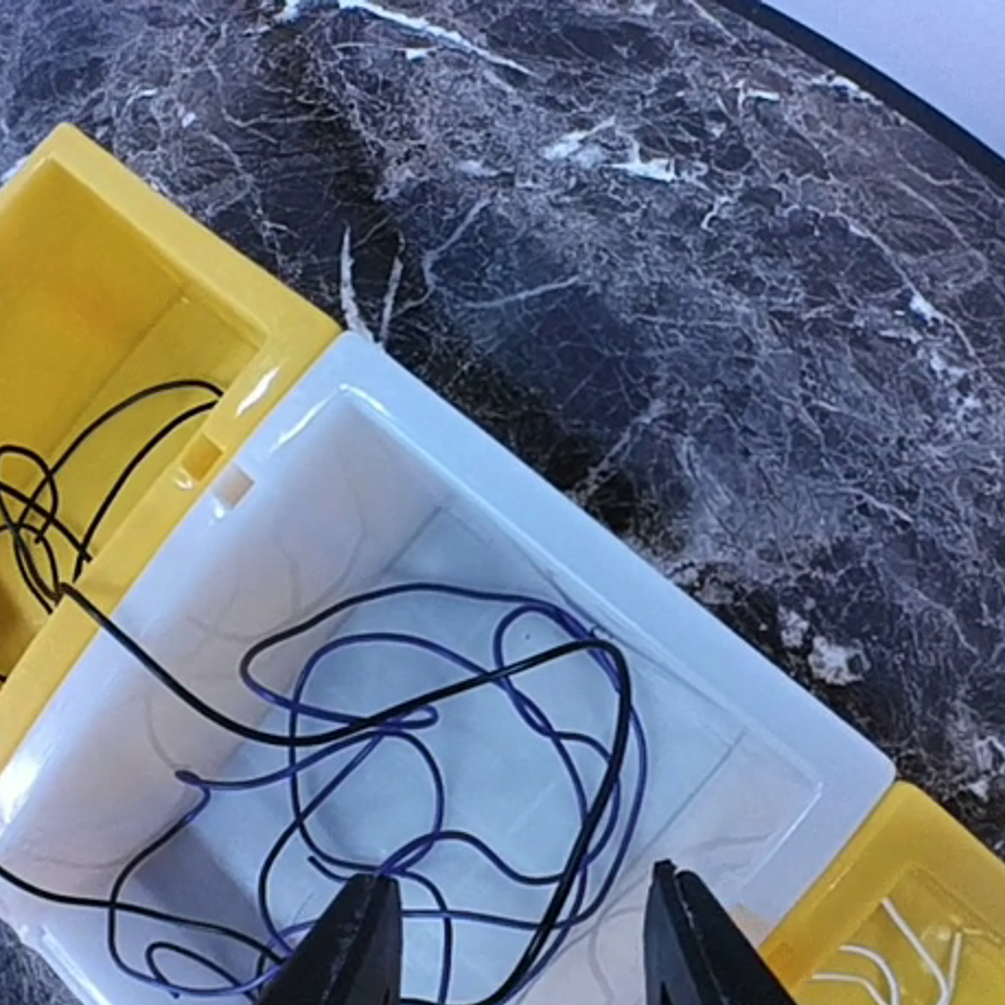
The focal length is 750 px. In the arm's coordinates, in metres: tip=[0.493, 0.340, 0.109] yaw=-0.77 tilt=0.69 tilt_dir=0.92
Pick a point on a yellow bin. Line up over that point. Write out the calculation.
Yellow bin: pixel (86, 294)
Where the gripper would land: (557, 818)
Error right in the image ~ -0.136 m
Error up in the image ~ 0.141 m
Image right, in the arm's axes = (cos(yaw), sin(yaw)) = (cos(-0.77), sin(-0.77)) = (0.718, -0.696)
Image up, in the arm's axes = (-sin(yaw), cos(yaw)) = (0.696, 0.718)
Move = error right * image right + error up * image up = -0.136 * (0.718, -0.696) + 0.141 * (0.696, 0.718) = (0.000, 0.196) m
Target = tip + move = (0.493, 0.340) + (0.000, 0.196) = (0.493, 0.536) m
Length of the move = sqrt(0.000**2 + 0.196**2) = 0.196 m
Already lined up (within 0.02 m)? 0.196 >= 0.02, so no
